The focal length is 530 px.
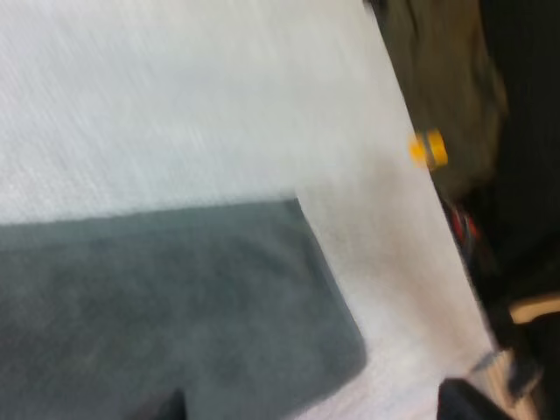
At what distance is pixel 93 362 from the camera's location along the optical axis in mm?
275

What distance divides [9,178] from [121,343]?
10.4 cm

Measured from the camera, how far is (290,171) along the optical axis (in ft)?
1.51

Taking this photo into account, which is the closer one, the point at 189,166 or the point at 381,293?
the point at 189,166

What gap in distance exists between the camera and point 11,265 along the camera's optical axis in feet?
0.87

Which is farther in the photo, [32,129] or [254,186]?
[254,186]

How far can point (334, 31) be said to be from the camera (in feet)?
2.06

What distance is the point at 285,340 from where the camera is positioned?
0.38 m

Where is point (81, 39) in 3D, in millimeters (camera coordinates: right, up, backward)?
(-134, 114, -342)

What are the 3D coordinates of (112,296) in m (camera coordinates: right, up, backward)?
(-0.099, -0.043, -0.297)

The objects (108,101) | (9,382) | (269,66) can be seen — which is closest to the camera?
(9,382)

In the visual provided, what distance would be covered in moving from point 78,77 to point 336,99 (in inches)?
11.85

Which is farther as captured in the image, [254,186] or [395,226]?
[395,226]

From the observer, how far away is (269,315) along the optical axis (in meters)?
0.38

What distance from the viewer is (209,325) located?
0.34 meters

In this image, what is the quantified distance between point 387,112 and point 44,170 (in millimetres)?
459

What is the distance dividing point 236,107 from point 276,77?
0.258 feet

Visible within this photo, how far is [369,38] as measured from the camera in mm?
713

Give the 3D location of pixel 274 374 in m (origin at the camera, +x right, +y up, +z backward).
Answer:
(-0.012, -0.106, -0.363)

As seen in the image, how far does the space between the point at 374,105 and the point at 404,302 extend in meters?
0.24

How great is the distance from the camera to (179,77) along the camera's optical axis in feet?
1.30

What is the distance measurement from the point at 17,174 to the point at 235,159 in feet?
0.55

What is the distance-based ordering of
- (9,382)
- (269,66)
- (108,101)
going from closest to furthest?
(9,382), (108,101), (269,66)
